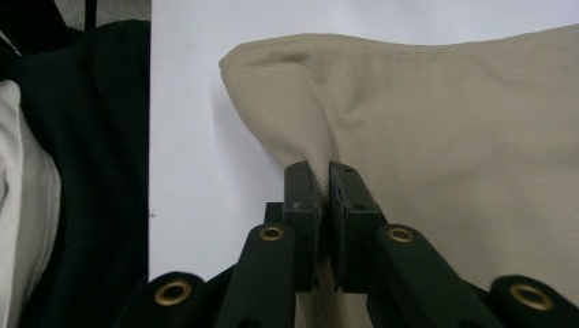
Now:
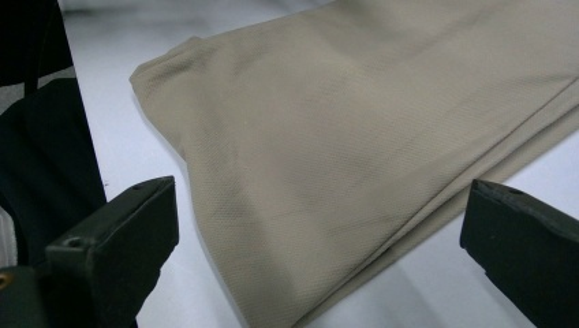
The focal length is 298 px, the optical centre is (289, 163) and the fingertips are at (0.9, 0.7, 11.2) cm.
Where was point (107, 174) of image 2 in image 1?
[156, 201]
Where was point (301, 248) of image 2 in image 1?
out of view
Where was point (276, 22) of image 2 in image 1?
[424, 50]
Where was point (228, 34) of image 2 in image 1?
[360, 42]
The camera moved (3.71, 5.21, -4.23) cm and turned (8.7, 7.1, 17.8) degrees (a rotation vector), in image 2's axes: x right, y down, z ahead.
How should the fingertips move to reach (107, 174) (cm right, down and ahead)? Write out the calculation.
Same point in image 1: (156, 201)
Lens distortion: small
Without the rotation = (156, 201) rotated by (-8.7, -7.1, -17.8) degrees = (130, 302)
Parallax in y = 302 - 174 = 128 px
Pixels from centre = 302 - 163 = 139 px
Depth = (focal length * move down - pixels from centre * move ahead) / parallax = (298 * 5.21 - 139 * (-4.23)) / 128 = (1552.58 - (-587.97)) / 128 = 2140.55 / 128 = 16.7 cm
Right of the camera = (x - centre x) * depth / focal length = (107 - 289) * 16.7 / 298 = -10.2 cm
Down from the camera = (y - centre y) * depth / focal length = (174 - 163) * 16.7 / 298 = 0.6 cm
Offset = (right, down, depth) - fingertips = (-10.2, 0.6, 16.7) - (0.9, 0.7, 11.2) = (-11.1, -0.1, 5.5) cm
Would closing now pinch that exact spot? no
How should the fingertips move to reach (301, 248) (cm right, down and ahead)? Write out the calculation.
Same point in image 1: out of view, so can't triangulate
Estimated depth ≈ 13.0 cm
Right of the camera = (x - centre x) * depth / focal length = (301 - 289) * 13.0 / 298 = 0.5 cm
Down from the camera = (y - centre y) * depth / focal length = (248 - 163) * 13.0 / 298 = 3.7 cm
Offset = (right, down, depth) - fingertips = (0.5, 3.7, 13.0) - (0.9, 0.7, 11.2) = (-0.4, 3.0, 1.8) cm
Would closing now pinch that exact spot? no
